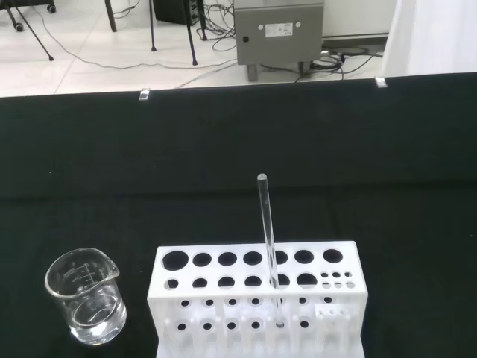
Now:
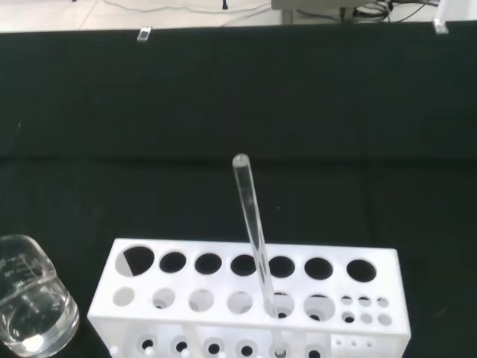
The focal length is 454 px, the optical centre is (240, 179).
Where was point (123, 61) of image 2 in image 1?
[130, 118]
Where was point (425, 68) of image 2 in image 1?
[370, 115]
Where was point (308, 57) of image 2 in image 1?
[280, 110]
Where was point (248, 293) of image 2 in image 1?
[258, 276]
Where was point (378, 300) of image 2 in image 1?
[345, 273]
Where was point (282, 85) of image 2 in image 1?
[262, 132]
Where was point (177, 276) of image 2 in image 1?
[207, 268]
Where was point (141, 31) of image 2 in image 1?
[141, 93]
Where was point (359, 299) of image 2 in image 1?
[333, 274]
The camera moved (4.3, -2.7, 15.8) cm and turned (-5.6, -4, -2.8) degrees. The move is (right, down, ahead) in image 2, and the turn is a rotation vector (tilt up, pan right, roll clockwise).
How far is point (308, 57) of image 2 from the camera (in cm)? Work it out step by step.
Match in image 1: (280, 110)
Lens distortion: small
Corrected for the turn = (280, 110) rotated by (5.6, 4, 2.8) degrees = (318, 66)
Parallax in x = 318 - 308 = 10 px
Pixels from centre = 318 - 240 = 78 px
Depth = (focal length × move right - pixels from centre × move ahead) / parallax = (454 × 4.3 - 78 × 15.8) / 10 = (1952.2 - 1232.4) / 10 = 719.8 / 10 = 72.0 cm
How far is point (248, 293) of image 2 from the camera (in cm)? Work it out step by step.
Match in image 1: (258, 276)
Lens distortion: small
Corrected for the turn = (258, 276) rotated by (5.6, 4, 2.8) degrees = (286, 232)
Parallax in y = 232 - 293 = -61 px
Pixels from centre = 232 - 179 = 53 px
Depth = (focal length × move down - pixels from centre × move ahead) / parallax = (454 × (-2.7) - 53 × 15.8) / (-61) = (-1225.8 - 837.4) / (-61) = -2063.2 / (-61) = 33.8 cm
